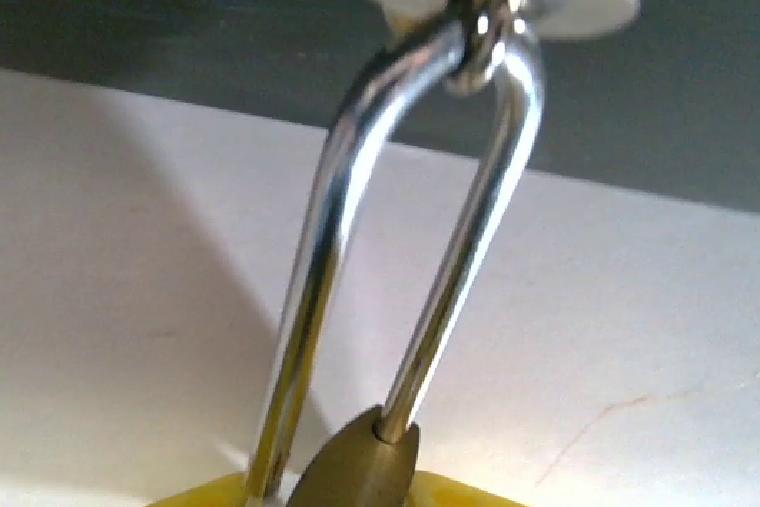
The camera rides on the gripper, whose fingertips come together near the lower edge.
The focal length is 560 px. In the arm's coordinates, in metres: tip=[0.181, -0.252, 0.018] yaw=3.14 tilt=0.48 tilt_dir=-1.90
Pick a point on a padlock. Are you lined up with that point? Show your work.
Padlock: at (347, 499)
Going straight down, the gripper lands at: (327, 500)
Offset right in the picture ≈ 0.000 m
Offset up in the picture ≈ 0.006 m
Picture right, in the arm's axes = (cos(yaw), sin(yaw)) = (cos(3.14), sin(3.14)) = (-1.000, 0.002)
Picture up, in the arm's axes = (-sin(yaw), cos(yaw)) = (-0.002, -1.000)
Move = offset right * picture right + offset up * picture up = 0.000 * (-1.000, 0.002) + 0.006 * (-0.002, -1.000) = (0.000, -0.006) m
New position = tip + move = (0.181, -0.252) + (0.000, -0.006) = (0.181, -0.258) m
Distance to move = sqrt(0.000^2 + (-0.006)^2) = 0.006 m
Lined up (within 0.02 m)? 0.006 < 0.02, so yes
